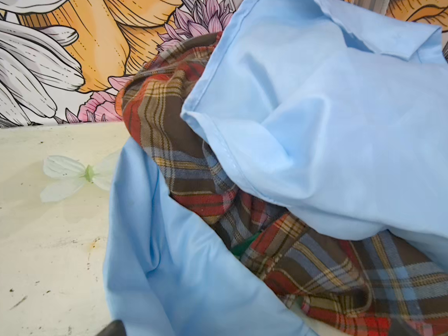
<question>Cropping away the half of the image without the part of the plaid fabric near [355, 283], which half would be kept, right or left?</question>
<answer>Right.</answer>
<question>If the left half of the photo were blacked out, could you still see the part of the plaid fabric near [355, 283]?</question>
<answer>Yes.</answer>
